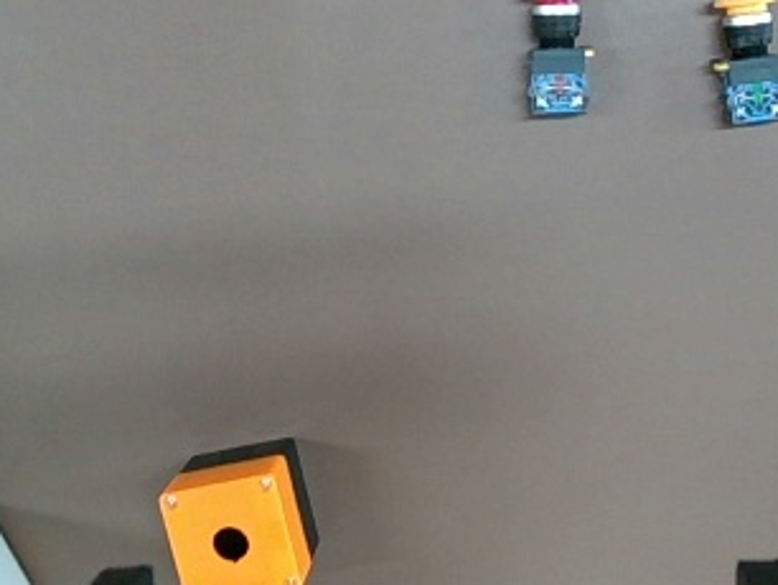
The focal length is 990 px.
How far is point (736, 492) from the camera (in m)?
0.655
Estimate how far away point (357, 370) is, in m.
0.640
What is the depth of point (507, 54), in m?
0.612
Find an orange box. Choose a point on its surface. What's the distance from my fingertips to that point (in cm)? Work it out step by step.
Where the fingertips would meet: pixel (446, 581), depth ~ 16.4 cm
Orange box: pixel (237, 512), depth ~ 58.8 cm
Ahead = object depth - fingertip depth = 58.8 - 16.4 = 42.4 cm
Right of the fingertips ~ -15.3 cm
Down from the fingertips ~ 11.4 cm
Total distance = sqrt(ahead**2 + right**2 + down**2) = sqrt(42.4**2 + (-15.3)**2 + 11.4**2) = 46.5 cm
